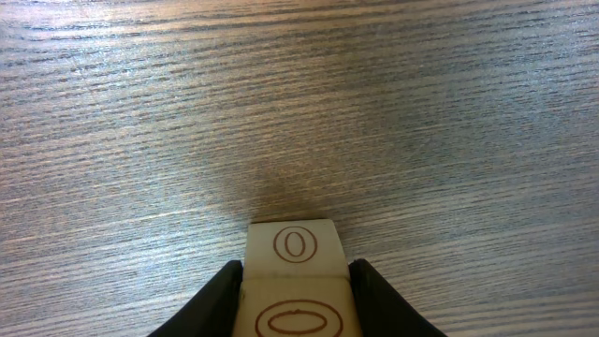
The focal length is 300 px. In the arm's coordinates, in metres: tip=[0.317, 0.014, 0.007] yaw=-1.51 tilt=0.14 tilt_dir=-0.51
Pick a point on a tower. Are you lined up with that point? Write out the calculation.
Tower: at (292, 245)
Spot straight below the gripper: (293, 239)
Gap right in the image: about -0.001 m
Gap up in the image: about 0.010 m
Image right, in the arm's axes = (cos(yaw), sin(yaw)) = (cos(-1.51), sin(-1.51)) = (0.061, -0.998)
Image up, in the arm's axes = (-sin(yaw), cos(yaw)) = (0.998, 0.061)
Move = gap right * image right + gap up * image up = -0.001 * (0.061, -0.998) + 0.010 * (0.998, 0.061) = (0.010, 0.002) m
Goal = tip + move = (0.317, 0.014) + (0.010, 0.002) = (0.327, 0.016) m
Length of the move = sqrt(0.010^2 + 0.002^2) = 0.010 m
Lined up (within 0.02 m)? 0.010 < 0.02, so yes
